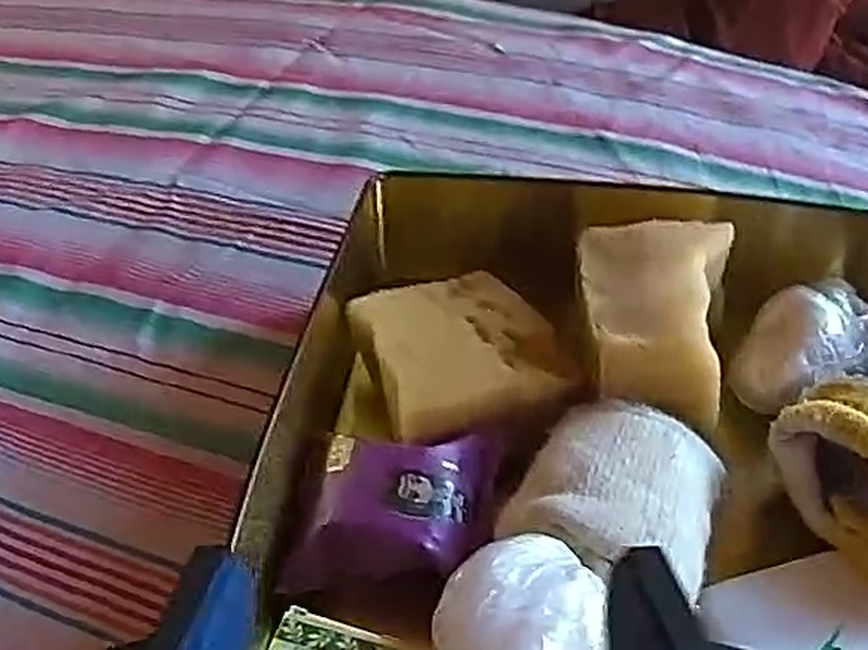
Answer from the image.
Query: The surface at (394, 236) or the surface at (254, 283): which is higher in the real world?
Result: The surface at (394, 236)
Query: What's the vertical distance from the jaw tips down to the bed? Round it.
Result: Roughly 12 cm
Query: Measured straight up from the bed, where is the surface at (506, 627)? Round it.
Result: Roughly 7 cm
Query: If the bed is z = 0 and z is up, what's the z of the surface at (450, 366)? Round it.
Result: Roughly 4 cm
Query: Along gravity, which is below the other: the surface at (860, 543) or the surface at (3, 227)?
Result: The surface at (3, 227)
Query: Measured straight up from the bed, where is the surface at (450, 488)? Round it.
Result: Roughly 3 cm
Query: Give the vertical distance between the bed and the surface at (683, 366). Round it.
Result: Roughly 5 cm
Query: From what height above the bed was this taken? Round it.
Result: Roughly 24 cm
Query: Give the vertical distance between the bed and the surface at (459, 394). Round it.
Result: Roughly 4 cm
